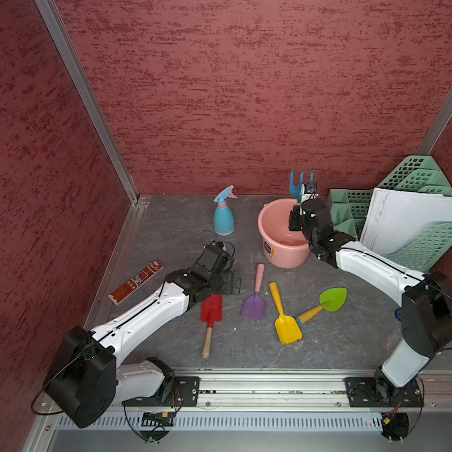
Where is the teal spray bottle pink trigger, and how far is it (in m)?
(224, 219), 1.068 m
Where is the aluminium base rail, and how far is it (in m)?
(199, 410), 0.733 m
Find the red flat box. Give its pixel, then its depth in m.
(118, 296), 0.919 m
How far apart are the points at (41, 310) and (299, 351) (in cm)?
72.5
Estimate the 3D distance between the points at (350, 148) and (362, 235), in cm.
35.5
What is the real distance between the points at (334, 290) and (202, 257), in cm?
51.3
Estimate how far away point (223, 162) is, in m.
1.125
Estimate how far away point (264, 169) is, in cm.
115.2
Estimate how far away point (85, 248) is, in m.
0.924
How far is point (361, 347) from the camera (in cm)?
83.8
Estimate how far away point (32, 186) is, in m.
0.696
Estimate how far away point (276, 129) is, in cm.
100.2
